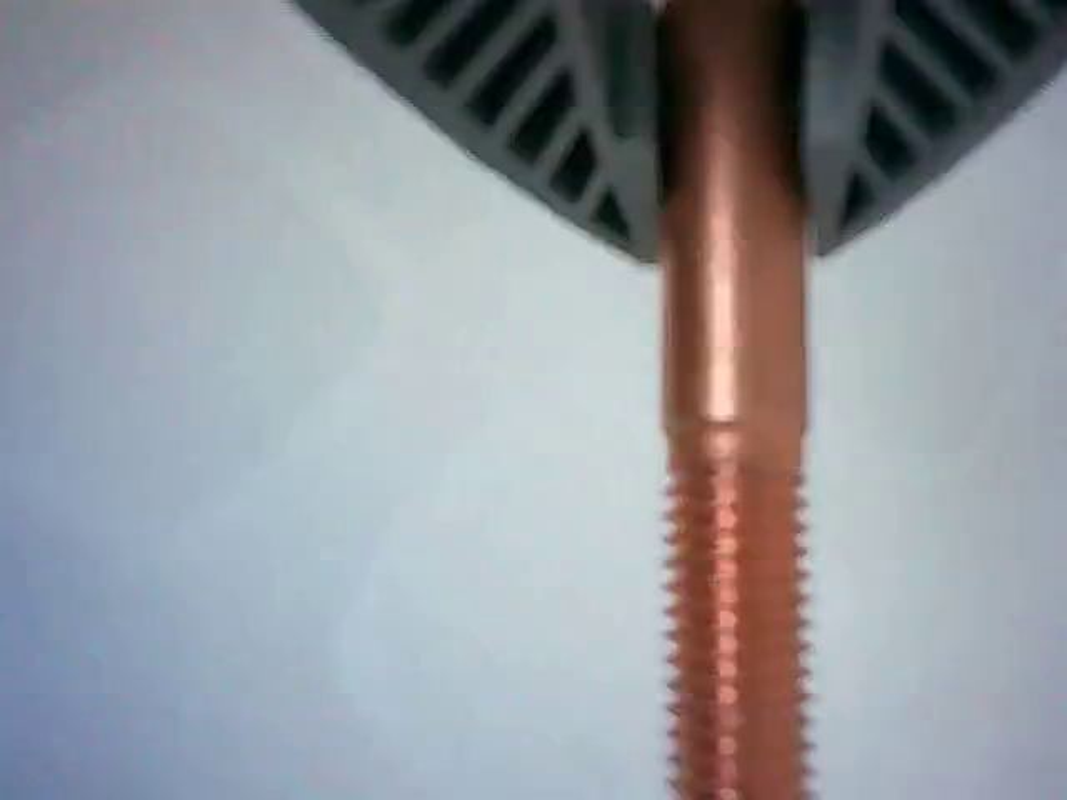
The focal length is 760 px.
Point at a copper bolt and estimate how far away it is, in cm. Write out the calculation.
Position in the image: (736, 370)
Edge pixels: (664, 400), (804, 399)
Apparent size = √((804 - 664)² + (400 - 399)²) = 140 px
True size ≈ 1.6 cm
Distance = focal length · true size / apparent size = 760 · 1.6 / 140 = 8.7 cm
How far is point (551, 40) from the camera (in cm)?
6.5
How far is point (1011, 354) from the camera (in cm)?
19.3
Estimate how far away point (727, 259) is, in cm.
8.5
